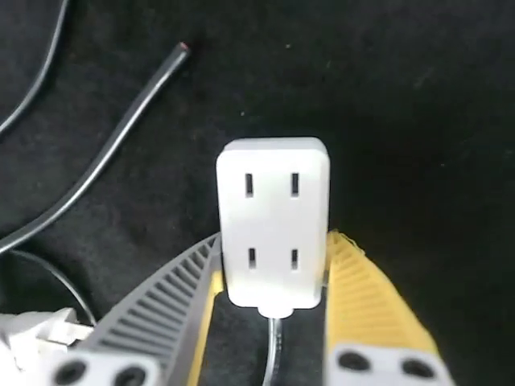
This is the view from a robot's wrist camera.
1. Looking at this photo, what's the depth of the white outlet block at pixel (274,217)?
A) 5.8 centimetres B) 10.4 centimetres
B
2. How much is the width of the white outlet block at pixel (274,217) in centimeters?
3.1 centimetres
